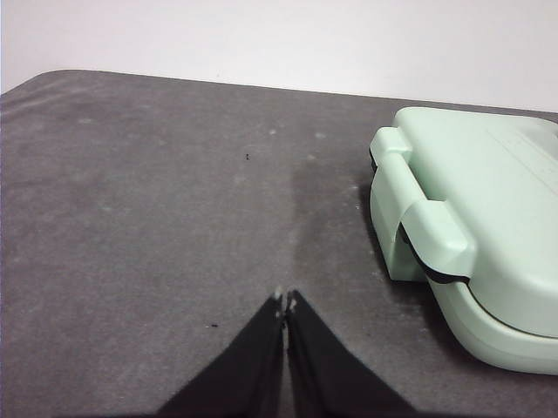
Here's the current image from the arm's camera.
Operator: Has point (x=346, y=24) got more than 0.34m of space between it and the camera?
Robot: yes
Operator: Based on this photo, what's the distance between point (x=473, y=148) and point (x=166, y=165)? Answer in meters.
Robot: 0.297m
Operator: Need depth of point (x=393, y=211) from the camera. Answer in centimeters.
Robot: 28.4cm
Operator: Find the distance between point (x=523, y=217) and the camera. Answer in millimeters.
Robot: 232mm
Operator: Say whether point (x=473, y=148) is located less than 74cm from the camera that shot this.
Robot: yes
